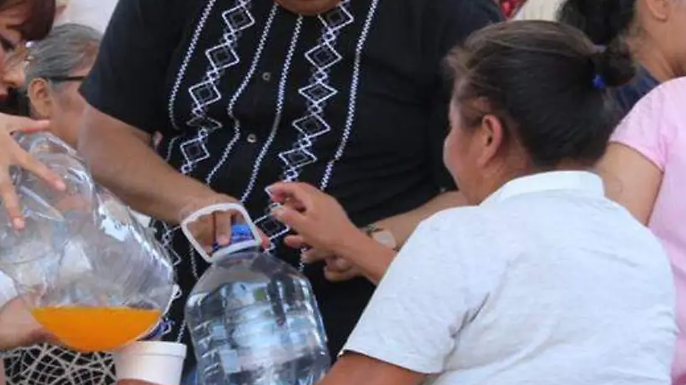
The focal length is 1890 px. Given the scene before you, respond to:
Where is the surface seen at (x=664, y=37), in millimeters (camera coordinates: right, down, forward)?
(689, -331, 4134)

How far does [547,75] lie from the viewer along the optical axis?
265cm

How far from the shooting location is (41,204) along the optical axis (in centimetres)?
280

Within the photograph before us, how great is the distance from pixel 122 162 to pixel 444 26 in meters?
0.59

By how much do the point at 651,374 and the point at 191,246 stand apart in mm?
920

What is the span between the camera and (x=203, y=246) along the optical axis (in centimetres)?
294

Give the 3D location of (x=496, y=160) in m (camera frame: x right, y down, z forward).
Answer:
(0.21, -0.04, 2.66)

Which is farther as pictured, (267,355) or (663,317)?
(267,355)

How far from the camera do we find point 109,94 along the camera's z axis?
330 centimetres

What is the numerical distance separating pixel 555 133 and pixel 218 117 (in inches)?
29.5

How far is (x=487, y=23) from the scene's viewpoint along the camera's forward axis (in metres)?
3.15

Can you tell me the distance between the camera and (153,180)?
10.2 feet

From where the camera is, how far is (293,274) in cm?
311

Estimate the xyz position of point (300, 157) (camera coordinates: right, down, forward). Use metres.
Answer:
(-0.07, -0.06, 3.13)

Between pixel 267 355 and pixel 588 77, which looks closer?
pixel 588 77

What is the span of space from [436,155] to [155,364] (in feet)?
2.55

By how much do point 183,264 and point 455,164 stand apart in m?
0.64

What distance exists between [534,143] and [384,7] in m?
0.61

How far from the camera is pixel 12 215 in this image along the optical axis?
2.40 meters

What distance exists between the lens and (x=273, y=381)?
3211 millimetres
